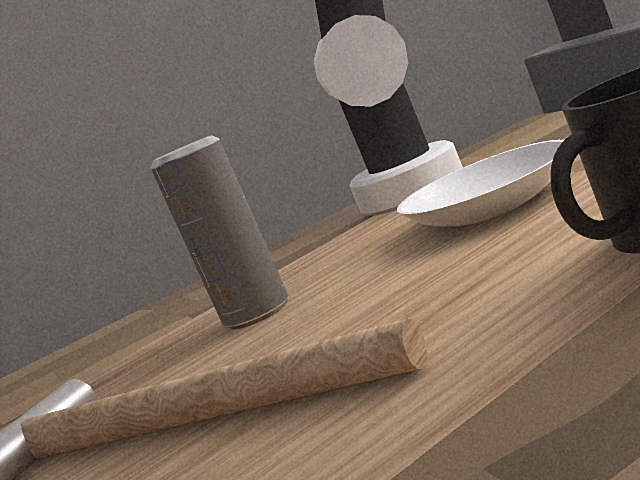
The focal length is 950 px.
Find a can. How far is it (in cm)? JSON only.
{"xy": [220, 233], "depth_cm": 66.6}
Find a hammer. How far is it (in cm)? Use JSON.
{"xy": [207, 393], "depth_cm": 50.1}
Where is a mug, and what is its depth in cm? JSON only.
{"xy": [603, 161], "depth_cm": 48.1}
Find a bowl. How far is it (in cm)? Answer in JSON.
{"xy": [480, 183], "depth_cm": 77.0}
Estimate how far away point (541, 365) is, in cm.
40.6
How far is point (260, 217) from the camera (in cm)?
413.2
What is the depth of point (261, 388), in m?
0.485
